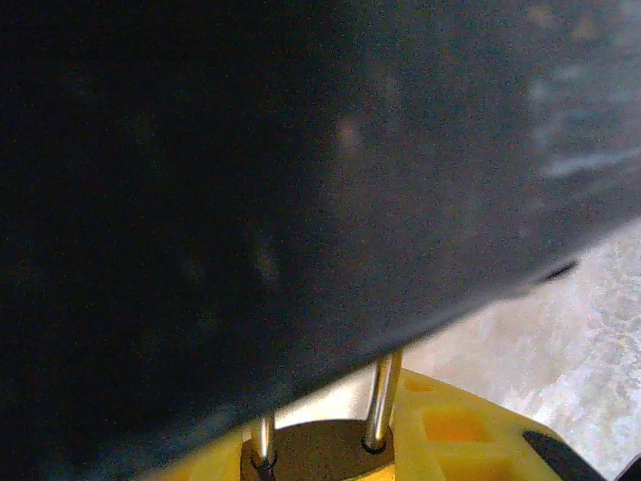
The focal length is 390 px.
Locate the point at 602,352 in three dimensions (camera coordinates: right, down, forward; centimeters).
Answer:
(21.1, 8.2, 28.6)

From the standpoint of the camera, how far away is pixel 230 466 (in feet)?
0.195

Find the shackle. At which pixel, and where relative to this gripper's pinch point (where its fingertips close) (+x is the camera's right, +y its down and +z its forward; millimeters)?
(381, 396), offset (11, -3, -15)

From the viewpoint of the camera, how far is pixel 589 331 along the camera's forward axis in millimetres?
266

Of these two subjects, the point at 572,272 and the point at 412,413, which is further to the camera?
the point at 572,272

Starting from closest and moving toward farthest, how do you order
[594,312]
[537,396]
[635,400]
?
1. [537,396]
2. [594,312]
3. [635,400]

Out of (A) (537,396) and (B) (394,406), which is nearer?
(B) (394,406)

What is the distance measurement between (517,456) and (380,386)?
2.9 centimetres

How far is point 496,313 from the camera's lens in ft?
0.622

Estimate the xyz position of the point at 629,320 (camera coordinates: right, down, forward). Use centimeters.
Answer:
(25.2, 6.4, 31.3)

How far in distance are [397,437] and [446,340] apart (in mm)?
113

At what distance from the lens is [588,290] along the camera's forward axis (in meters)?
0.255

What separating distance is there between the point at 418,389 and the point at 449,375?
106mm

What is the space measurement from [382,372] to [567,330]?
8.46 inches

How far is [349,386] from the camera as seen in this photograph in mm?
136

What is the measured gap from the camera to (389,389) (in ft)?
0.254

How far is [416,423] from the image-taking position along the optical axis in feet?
0.218

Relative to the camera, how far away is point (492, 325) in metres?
0.189
